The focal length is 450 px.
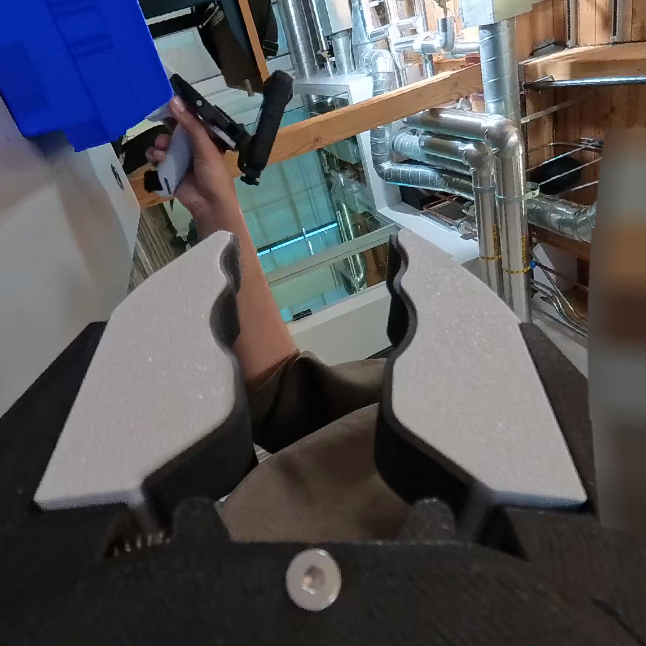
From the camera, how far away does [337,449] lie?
0.381 metres

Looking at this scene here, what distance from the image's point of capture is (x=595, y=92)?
116.03 inches

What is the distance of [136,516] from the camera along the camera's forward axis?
2.60 inches

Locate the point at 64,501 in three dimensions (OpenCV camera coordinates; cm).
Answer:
(-3.5, 2.3, 6.5)

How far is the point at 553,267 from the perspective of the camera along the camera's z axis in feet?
11.373

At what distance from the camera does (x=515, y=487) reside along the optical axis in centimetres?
6.6

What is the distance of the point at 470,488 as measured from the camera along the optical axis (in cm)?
6.7

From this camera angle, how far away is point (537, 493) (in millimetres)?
66

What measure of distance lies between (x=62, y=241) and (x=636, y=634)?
32.3 cm

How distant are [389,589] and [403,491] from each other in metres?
0.027

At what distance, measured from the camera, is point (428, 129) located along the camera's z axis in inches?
126.71

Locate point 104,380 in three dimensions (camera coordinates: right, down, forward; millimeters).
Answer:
(-38, 9, 81)

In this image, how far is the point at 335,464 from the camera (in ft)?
1.198

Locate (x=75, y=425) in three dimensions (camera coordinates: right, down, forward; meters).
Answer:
(-0.039, 0.015, 0.073)
